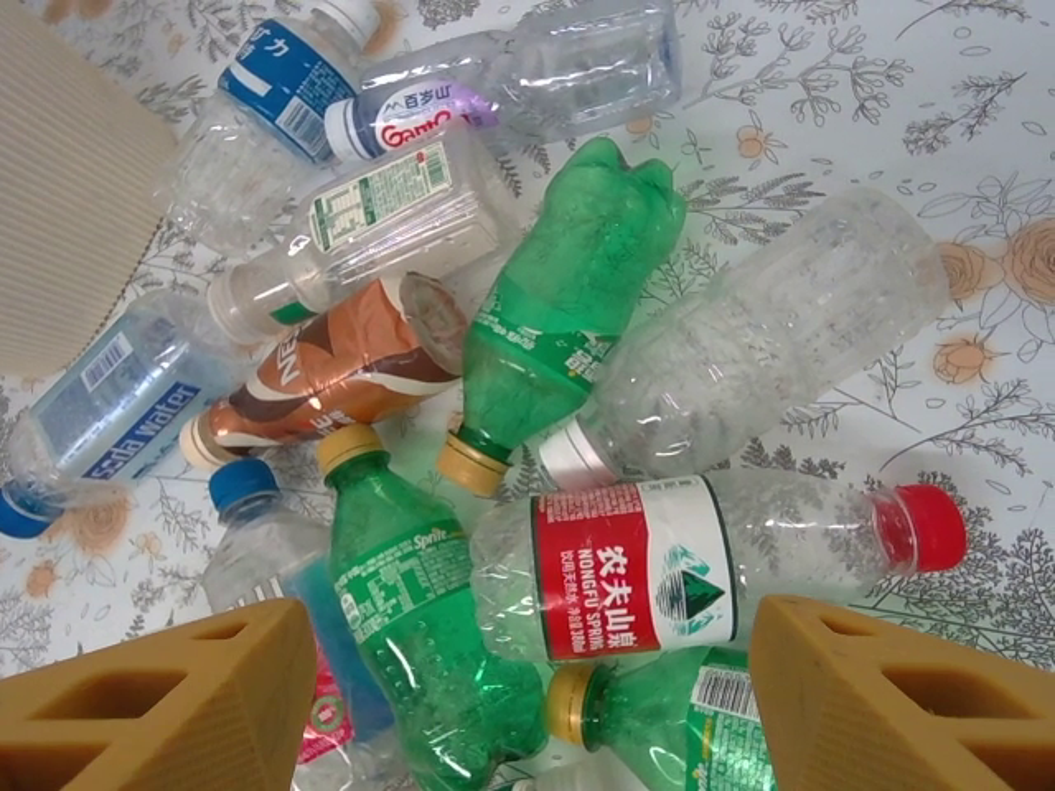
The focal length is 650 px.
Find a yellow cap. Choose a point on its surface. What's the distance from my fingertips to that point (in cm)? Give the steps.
Where the fingertips would meet: pixel (533, 630), depth ≈ 9.4 cm
Yellow cap: pixel (356, 440), depth ≈ 29.6 cm
Ahead = object depth - fingertip depth = 29.6 - 9.4 = 20.2 cm
Right of the fingertips ≈ -7.9 cm
Down from the fingertips ≈ -1.3 cm
Total distance = √(ahead² + right² + down²) = √(20.2² + (-7.9)² + (-1.3)²) = 21.7 cm
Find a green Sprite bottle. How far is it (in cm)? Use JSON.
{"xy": [676, 717], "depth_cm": 22.2}
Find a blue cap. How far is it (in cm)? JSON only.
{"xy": [239, 478], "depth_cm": 31.6}
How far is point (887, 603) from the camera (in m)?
0.25
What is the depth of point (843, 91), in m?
0.30
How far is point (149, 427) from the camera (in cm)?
34.2
